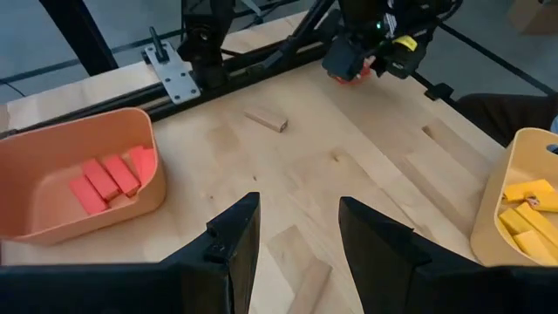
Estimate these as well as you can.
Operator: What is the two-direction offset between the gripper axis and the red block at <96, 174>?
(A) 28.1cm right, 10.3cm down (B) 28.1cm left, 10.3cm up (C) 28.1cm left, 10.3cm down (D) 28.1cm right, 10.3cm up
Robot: (C)
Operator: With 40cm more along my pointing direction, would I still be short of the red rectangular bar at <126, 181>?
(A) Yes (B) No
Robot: (B)
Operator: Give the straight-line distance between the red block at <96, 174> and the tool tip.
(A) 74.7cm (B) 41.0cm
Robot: (B)
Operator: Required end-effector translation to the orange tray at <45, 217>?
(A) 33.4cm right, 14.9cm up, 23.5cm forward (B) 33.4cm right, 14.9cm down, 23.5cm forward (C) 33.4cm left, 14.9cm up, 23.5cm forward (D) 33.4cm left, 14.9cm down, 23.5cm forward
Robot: (D)
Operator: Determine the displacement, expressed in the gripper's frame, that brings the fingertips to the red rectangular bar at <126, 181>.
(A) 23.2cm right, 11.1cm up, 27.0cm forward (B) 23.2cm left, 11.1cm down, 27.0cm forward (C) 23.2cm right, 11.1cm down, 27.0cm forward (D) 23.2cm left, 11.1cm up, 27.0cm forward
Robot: (B)
